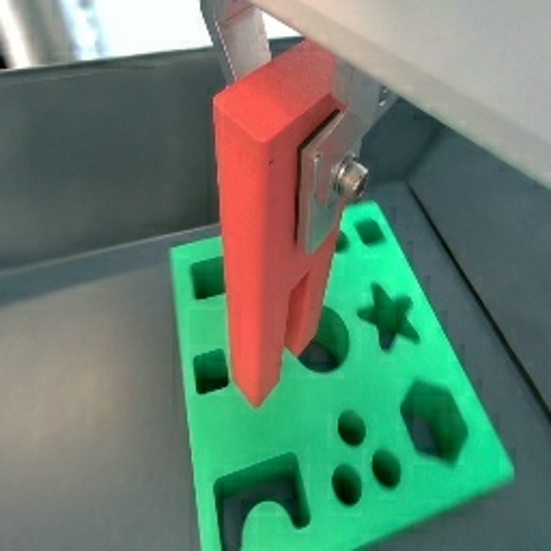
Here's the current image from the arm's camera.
**Question:** What is the distance between the camera and the point at <214, 341>, in centimeters?
**Answer:** 28.5

**Question:** What is the distance between the camera and the point at <168, 410>, in centimeters?
**Answer:** 30.5

**Question:** What is the distance between the camera and the point at <369, 465>, in centimeters?
**Answer:** 24.2

**Question:** What is the distance between the camera and the point at <125, 341>, in centimeters?
**Answer:** 33.5

**Question:** What is the distance between the camera and the point at <50, 491>, in centimeters?
**Answer:** 26.9

**Question:** What is the distance between the camera and the point at <203, 276>, in centimeters?
**Answer:** 33.7

**Question:** i need the depth for the point at <354, 280>
Use centimeters.
**Answer:** 32.1

